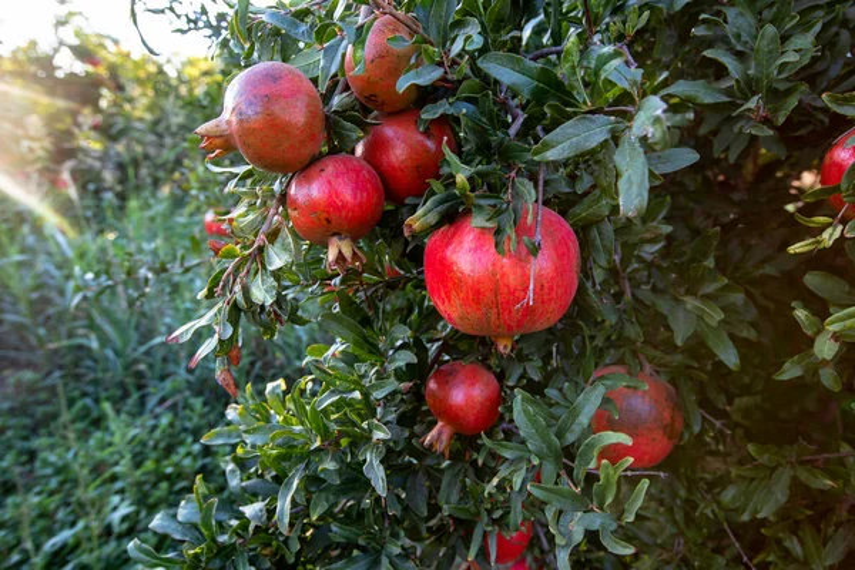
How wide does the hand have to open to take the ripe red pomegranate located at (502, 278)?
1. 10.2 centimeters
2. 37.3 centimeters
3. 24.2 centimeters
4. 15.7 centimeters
1. 10.2 centimeters
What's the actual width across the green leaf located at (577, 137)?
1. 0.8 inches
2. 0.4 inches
1. 0.8 inches
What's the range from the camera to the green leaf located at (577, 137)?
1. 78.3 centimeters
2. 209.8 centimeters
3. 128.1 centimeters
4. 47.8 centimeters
4. 47.8 centimeters
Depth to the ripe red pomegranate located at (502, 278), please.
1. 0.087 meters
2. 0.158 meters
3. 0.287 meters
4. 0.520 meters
4. 0.520 meters
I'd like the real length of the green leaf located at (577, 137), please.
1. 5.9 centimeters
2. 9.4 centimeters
1. 5.9 centimeters
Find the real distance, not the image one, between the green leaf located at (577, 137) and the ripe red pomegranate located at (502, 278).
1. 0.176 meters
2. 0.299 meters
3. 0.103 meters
3. 0.103 meters
